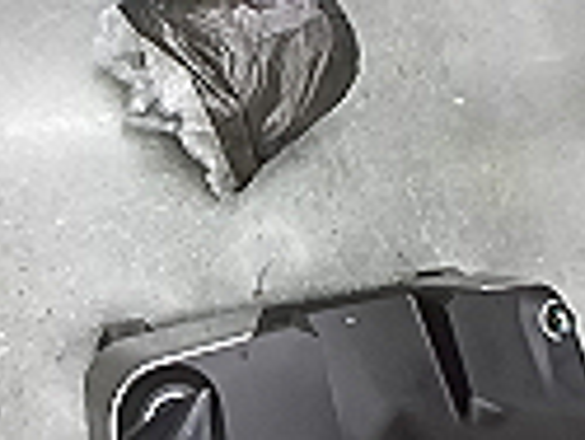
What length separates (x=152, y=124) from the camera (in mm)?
704

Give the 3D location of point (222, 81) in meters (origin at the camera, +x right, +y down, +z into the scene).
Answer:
(-0.100, -0.196, 0.597)

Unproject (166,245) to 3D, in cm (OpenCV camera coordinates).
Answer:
(-21.5, 4.4, 70.9)

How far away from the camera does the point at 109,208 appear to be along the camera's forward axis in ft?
2.235

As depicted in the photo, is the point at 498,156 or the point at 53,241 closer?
the point at 53,241

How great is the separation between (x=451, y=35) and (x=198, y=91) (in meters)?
0.787

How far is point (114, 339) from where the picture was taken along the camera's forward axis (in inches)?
22.22

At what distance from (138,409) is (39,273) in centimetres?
34.5

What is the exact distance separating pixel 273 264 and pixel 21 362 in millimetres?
428

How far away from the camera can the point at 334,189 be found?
87.4 cm

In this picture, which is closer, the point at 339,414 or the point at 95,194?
the point at 339,414

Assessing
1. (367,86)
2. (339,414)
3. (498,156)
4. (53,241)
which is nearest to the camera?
(339,414)

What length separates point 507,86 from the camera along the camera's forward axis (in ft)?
3.808

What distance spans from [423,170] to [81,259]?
73.7 cm

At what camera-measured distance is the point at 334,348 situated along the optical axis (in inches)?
21.49

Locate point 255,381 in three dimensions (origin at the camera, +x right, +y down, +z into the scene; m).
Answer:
(-0.040, 0.172, 0.451)

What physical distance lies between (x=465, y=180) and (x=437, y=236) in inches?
6.75

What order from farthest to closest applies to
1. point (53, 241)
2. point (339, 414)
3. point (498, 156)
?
1. point (498, 156)
2. point (53, 241)
3. point (339, 414)

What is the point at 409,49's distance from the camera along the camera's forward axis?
1.030 m

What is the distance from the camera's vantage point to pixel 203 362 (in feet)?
1.418

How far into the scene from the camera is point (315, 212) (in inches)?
33.32

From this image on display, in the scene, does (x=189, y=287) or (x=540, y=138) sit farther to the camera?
(x=540, y=138)

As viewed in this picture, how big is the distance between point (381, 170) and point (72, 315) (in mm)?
662
